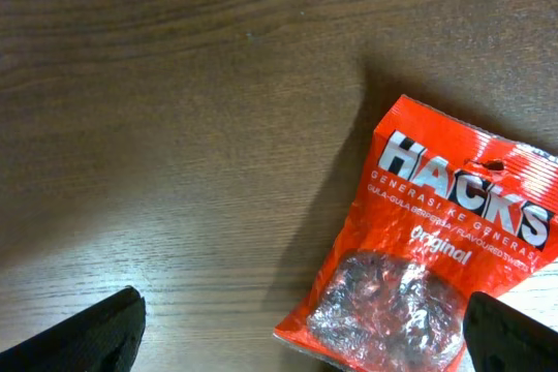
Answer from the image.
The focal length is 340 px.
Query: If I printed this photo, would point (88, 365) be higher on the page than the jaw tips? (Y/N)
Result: N
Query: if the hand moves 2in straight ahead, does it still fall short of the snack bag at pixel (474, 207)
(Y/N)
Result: Y
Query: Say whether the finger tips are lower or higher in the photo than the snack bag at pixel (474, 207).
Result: lower
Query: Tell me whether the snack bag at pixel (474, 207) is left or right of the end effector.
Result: right
